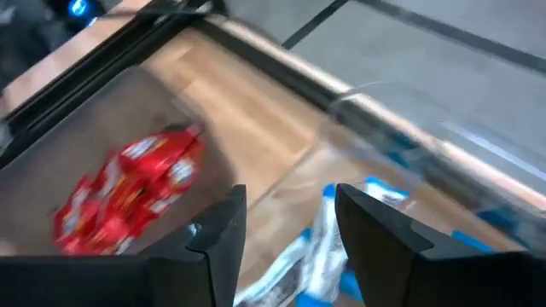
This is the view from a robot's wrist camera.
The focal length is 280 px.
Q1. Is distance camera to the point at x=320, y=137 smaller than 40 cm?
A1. yep

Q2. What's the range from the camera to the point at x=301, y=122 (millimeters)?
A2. 291 mm

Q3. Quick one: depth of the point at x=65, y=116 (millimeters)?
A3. 379 mm

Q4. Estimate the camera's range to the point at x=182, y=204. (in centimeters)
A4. 24.9 cm

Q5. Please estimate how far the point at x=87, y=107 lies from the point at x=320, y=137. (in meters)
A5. 0.317 m

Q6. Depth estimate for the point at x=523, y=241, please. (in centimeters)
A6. 18.6 cm

